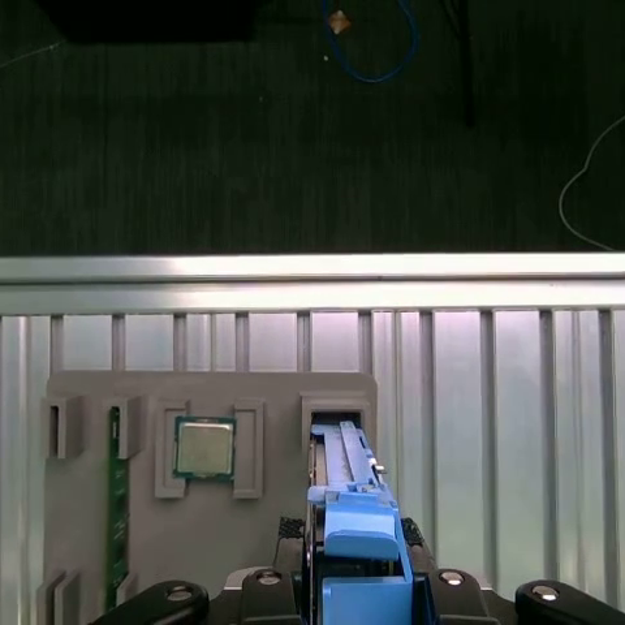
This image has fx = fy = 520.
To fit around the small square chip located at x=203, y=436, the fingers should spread 3 cm.
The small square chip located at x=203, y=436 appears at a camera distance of 31 cm.
